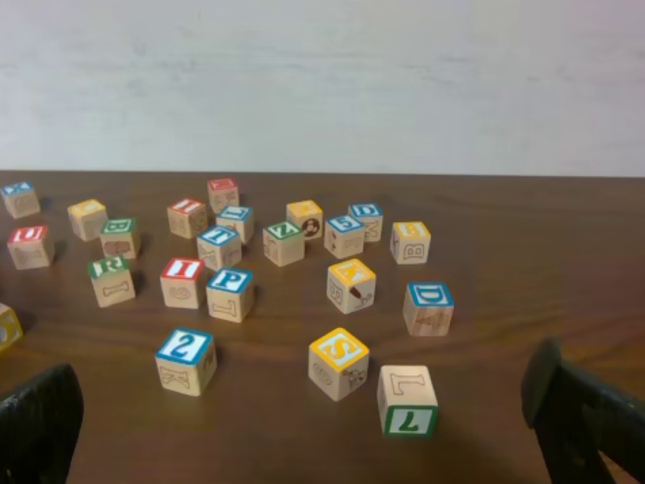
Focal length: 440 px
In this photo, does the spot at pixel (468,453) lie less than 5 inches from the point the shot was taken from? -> no
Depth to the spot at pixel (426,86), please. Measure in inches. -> around 21.9 inches
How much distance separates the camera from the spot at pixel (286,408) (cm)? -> around 28.3 centimeters
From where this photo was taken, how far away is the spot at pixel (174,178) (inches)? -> around 23.2 inches
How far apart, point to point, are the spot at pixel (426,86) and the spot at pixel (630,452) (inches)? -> around 21.4 inches
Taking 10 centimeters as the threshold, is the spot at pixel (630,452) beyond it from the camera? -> no
